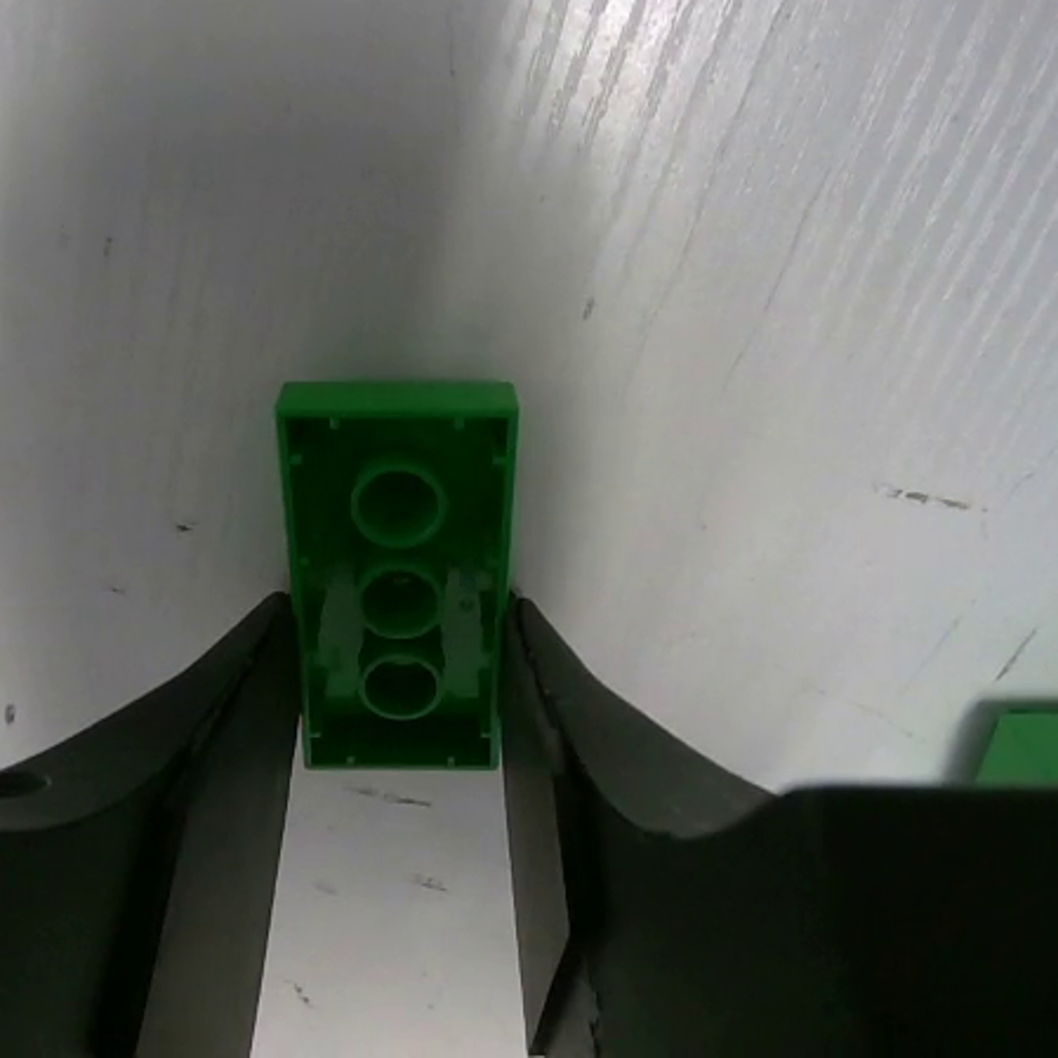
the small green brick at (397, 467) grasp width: 31mm
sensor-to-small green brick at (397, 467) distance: 121mm
